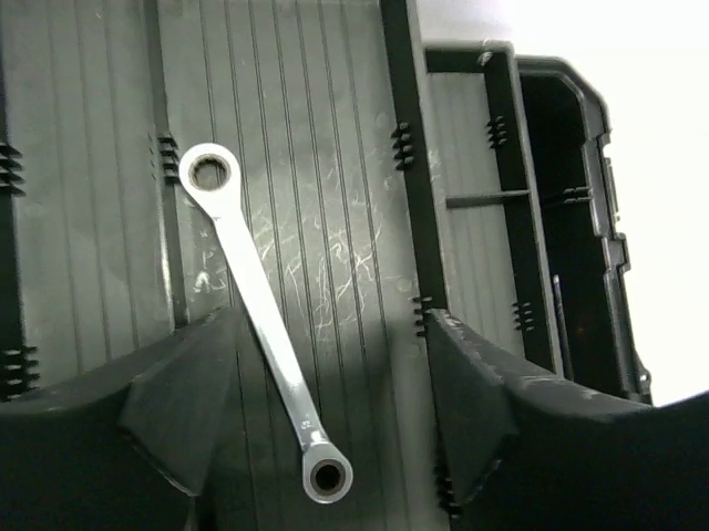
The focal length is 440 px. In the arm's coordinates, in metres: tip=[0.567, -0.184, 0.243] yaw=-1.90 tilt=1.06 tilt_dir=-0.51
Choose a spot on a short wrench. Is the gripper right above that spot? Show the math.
Short wrench: at (266, 332)
Going straight down, the gripper lands at: (318, 320)
Gap right in the image ≈ -0.020 m
Gap up in the image ≈ -0.005 m
Image right, in the arm's axes = (cos(yaw), sin(yaw)) = (cos(-1.90), sin(-1.90)) = (-0.323, -0.946)
Image up, in the arm's axes = (-sin(yaw), cos(yaw)) = (0.946, -0.323)
Move = gap right × image right + gap up × image up = -0.020 × (-0.323, -0.946) + (-0.005) × (0.946, -0.323) = (0.002, 0.021) m
Goal = tip + move = (0.567, -0.184) + (0.002, 0.021) = (0.569, -0.163) m
Length of the move = √(0.002² + 0.021²) = 0.021 m
Lined up (within 0.02 m)? 0.021 ≥ 0.02, so no
